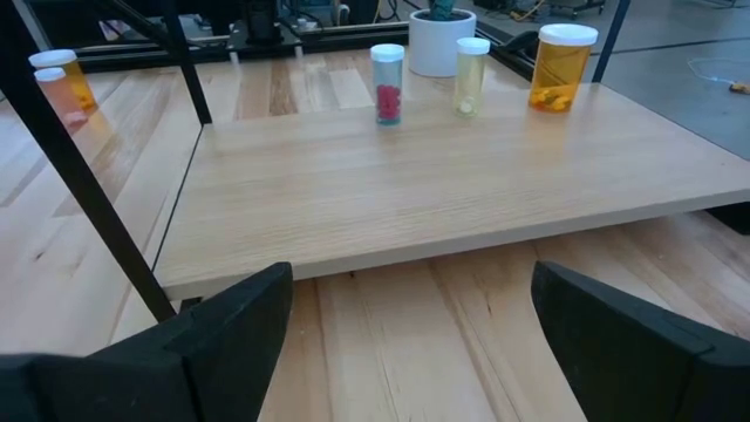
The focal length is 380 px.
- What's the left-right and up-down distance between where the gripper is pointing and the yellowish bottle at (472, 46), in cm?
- Right by 7.0 cm / up by 7.5 cm.
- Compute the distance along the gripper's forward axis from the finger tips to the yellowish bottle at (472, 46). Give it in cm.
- 25.9 cm.
